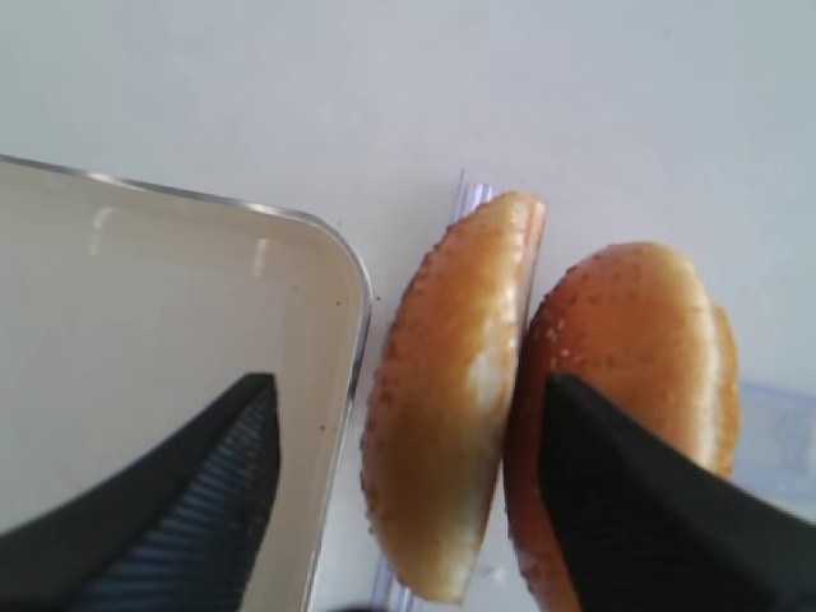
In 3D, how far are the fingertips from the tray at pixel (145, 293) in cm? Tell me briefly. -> I'd put it at 13.7 cm.
